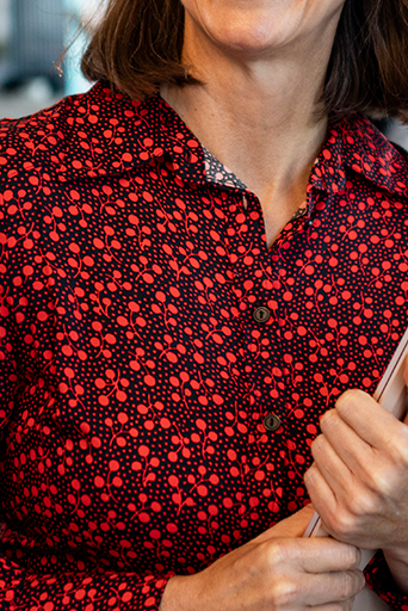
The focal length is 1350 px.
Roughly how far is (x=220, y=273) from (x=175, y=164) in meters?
0.11

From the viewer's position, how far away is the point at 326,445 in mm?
1027

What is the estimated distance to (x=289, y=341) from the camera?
1195mm

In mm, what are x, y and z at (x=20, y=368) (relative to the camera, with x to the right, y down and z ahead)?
(-151, 51, 1138)

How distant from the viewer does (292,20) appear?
1209mm

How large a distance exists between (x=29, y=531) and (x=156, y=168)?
33cm

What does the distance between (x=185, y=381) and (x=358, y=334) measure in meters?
0.18

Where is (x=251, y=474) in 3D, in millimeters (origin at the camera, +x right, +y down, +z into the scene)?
(41, 144, 1176)

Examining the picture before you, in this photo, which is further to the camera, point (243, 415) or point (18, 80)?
point (18, 80)

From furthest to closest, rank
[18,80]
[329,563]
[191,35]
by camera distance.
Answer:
[18,80] → [191,35] → [329,563]

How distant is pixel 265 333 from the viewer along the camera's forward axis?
1.19 metres

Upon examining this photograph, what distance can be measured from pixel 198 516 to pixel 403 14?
0.58 metres

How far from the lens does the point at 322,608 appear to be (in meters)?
1.07

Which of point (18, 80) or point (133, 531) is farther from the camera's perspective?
point (18, 80)

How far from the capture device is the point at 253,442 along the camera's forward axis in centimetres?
117

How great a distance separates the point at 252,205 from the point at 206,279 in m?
0.09

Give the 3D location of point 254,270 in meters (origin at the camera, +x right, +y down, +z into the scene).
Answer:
(0.05, -0.03, 1.20)

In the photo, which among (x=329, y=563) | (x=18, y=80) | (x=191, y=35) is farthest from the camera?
(x=18, y=80)

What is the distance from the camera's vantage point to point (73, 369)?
1123 millimetres

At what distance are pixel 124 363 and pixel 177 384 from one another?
0.05 metres

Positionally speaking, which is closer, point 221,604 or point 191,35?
point 221,604

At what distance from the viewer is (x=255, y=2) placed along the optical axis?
119 centimetres

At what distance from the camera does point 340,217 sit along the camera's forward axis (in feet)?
4.13
